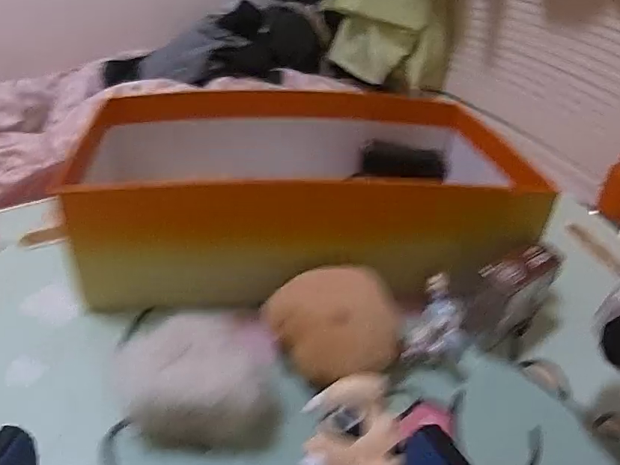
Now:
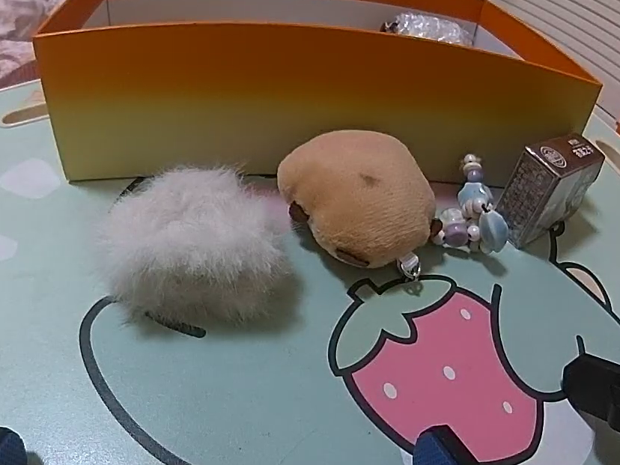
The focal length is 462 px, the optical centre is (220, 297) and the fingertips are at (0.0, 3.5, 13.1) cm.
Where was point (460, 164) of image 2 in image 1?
[426, 285]
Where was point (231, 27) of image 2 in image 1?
[228, 191]
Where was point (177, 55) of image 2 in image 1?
[181, 214]
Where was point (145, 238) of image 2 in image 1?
[157, 381]
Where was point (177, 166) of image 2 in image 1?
[179, 309]
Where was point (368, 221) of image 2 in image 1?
[339, 353]
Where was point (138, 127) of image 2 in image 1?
[146, 270]
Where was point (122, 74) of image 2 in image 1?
[134, 228]
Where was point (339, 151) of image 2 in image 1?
[316, 292]
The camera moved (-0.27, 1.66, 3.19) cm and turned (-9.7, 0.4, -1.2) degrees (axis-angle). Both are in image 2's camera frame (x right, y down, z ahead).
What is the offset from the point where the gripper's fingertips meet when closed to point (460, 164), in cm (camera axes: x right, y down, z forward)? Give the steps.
Match in image 1: (426, 285)
Lens distortion: too large to triangulate
Depth by eye ≈ 17.1 cm
Right of the camera ≈ 10.2 cm
Down from the camera ≈ -5.7 cm
Offset = (right, down, depth) - fingertips = (10.2, -5.7, 17.1) - (0.0, 3.5, 13.1) = (10.2, -9.2, 4.0) cm
Would the fingertips close on that exact spot? no
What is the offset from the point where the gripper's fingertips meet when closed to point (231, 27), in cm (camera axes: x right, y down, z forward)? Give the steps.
Match in image 1: (228, 191)
Lens distortion: too large to triangulate
Depth by eye ≈ 13.0 cm
Right of the camera ≈ 0.4 cm
Down from the camera ≈ -8.7 cm
Offset = (right, down, depth) - fingertips = (0.4, -8.7, 13.0) - (0.0, 3.5, 13.1) = (0.4, -12.2, -0.1) cm
Would the fingertips close on that exact spot? no
